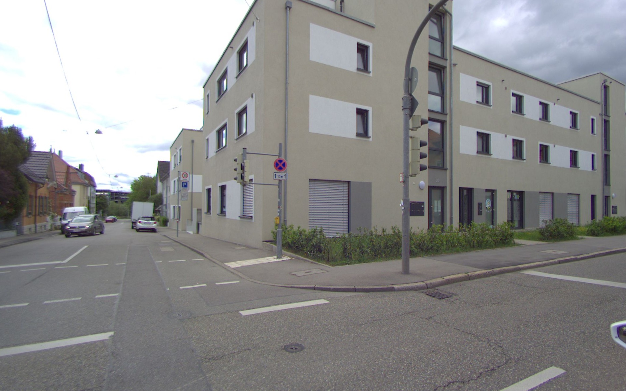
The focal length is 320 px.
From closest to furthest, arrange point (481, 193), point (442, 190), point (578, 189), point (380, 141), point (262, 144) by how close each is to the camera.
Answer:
point (262, 144)
point (380, 141)
point (442, 190)
point (481, 193)
point (578, 189)

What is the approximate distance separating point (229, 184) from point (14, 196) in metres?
19.1

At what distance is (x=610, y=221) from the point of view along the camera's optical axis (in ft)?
54.0

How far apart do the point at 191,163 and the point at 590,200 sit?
35.6 metres

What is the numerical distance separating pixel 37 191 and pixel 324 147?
32.5m

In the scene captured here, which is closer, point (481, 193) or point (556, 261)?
point (556, 261)

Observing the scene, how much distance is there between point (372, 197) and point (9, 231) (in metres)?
26.8

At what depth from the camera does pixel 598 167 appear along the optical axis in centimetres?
2710

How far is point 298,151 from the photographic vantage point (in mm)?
12865

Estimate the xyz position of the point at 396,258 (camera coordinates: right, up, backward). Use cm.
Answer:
(216, -156, -856)

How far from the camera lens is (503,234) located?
12.1 m

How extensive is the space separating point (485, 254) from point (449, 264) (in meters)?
2.12

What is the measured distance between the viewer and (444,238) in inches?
418

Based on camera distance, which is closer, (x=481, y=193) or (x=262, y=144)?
(x=262, y=144)

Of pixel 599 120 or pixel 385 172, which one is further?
pixel 599 120

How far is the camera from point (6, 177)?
21213 millimetres

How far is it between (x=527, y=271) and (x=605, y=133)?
96.6 ft

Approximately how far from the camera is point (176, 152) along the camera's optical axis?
116 ft

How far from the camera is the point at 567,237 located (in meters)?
13.6

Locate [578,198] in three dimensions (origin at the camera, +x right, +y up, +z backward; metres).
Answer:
(20.72, -0.03, -25.25)

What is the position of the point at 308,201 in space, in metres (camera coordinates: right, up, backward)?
(-0.26, -0.15, -13.23)

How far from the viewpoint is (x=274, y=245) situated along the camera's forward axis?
10.8 metres

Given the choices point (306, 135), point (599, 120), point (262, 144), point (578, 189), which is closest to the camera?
point (262, 144)
